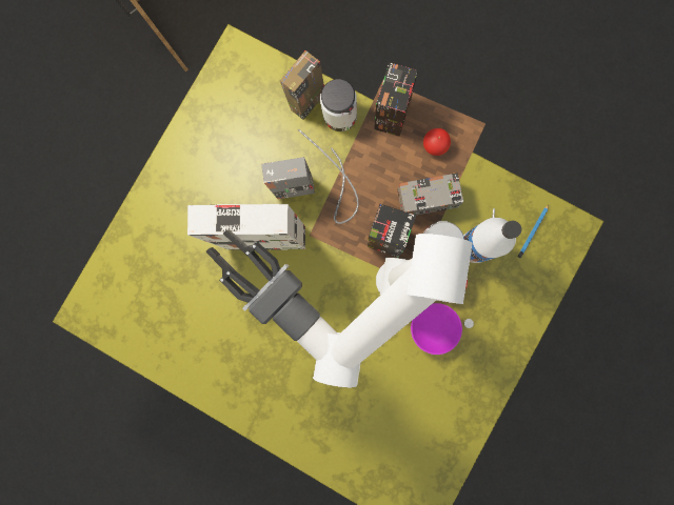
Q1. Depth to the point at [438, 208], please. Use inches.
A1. 46.7 in

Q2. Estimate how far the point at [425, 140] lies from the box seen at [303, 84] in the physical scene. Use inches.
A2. 11.8 in

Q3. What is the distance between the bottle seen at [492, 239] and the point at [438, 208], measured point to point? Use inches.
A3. 8.7 in

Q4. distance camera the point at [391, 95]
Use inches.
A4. 42.6 in

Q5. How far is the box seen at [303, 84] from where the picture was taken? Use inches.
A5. 43.5 in

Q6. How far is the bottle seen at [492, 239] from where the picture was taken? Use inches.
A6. 38.9 in

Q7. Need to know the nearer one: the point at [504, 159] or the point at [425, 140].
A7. The point at [425, 140]

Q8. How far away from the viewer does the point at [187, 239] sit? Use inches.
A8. 49.1 in

